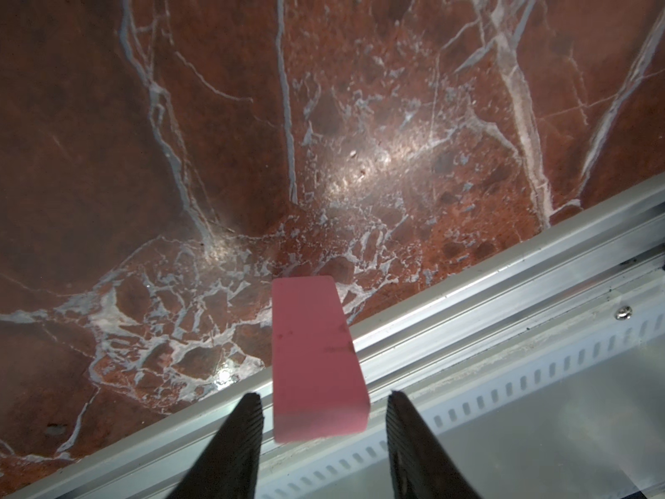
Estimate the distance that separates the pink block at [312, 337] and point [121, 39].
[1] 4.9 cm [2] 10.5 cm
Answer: [2]
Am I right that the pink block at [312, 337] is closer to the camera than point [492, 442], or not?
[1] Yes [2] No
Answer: [1]
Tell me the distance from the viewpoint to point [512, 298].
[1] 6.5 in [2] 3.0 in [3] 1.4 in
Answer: [1]
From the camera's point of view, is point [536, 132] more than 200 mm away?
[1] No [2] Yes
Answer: [1]
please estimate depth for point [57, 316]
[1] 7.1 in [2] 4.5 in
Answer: [2]
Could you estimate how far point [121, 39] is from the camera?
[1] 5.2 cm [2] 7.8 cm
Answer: [2]
